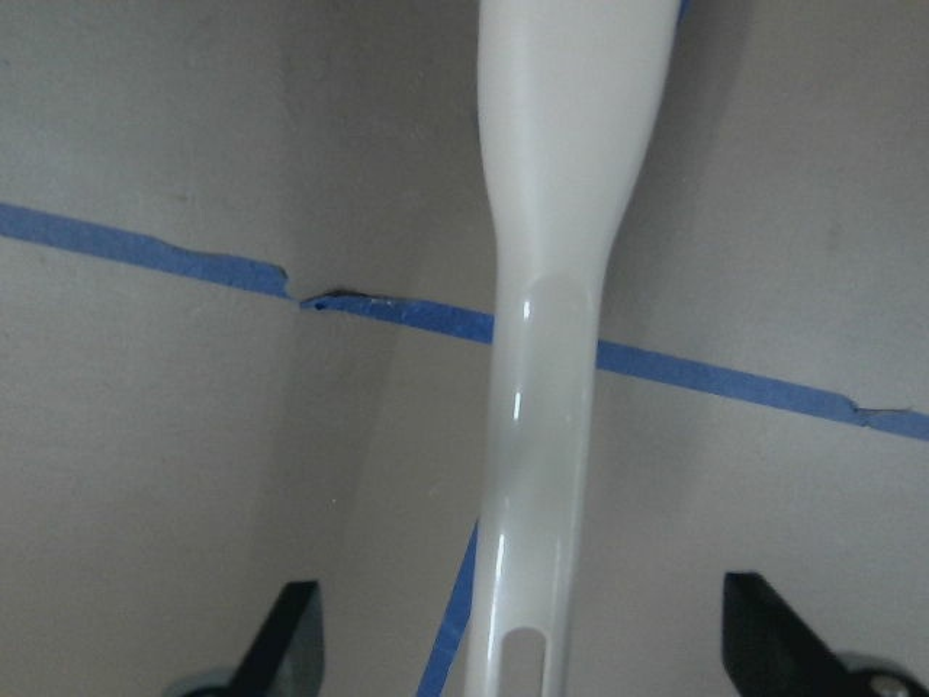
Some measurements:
Check the distance from my fingertips to the brush handle at (x=569, y=68). -> 117 mm
